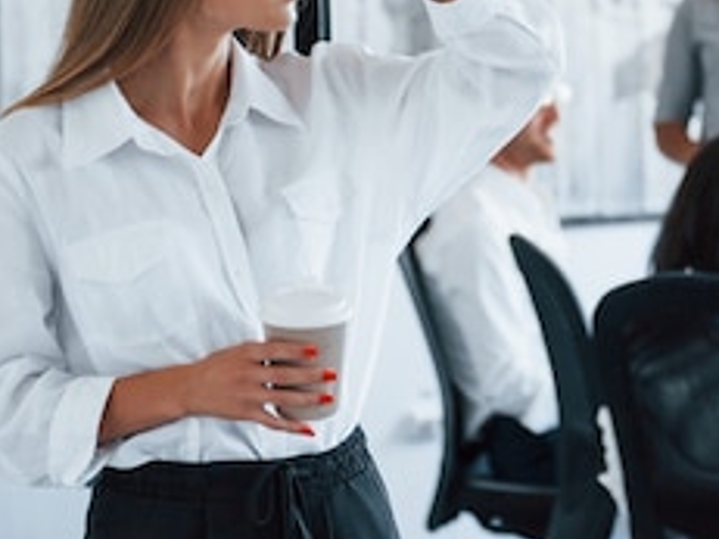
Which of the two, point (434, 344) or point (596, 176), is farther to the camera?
point (596, 176)

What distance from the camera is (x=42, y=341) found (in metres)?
2.48

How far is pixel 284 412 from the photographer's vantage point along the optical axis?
235 cm

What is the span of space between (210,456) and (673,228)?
6.09 ft

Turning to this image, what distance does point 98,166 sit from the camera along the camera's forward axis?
98.3 inches

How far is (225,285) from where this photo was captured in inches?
98.4

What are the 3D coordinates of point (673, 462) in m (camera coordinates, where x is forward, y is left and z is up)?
(4.03, -0.47, -0.29)

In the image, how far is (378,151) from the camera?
261 centimetres

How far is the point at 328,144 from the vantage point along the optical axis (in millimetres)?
2567

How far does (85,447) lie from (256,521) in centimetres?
17

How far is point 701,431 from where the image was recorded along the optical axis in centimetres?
395

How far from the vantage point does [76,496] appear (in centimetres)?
353

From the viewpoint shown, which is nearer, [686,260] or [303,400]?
[303,400]

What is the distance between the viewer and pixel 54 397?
7.98 feet

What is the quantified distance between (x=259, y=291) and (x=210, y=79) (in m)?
0.22

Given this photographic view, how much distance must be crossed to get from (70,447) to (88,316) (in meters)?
0.15

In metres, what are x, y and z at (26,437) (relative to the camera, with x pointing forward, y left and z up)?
(2.44, 0.30, -0.15)

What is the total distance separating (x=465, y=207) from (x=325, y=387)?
2.48m

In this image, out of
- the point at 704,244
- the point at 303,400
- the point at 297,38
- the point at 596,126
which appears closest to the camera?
the point at 303,400

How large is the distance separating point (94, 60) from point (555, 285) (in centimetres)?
205

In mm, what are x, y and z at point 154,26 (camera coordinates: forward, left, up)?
(2490, 188, 223)

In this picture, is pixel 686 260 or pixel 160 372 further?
pixel 686 260

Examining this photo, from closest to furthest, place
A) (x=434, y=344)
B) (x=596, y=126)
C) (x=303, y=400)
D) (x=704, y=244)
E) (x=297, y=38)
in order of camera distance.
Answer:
(x=303, y=400) → (x=297, y=38) → (x=704, y=244) → (x=434, y=344) → (x=596, y=126)
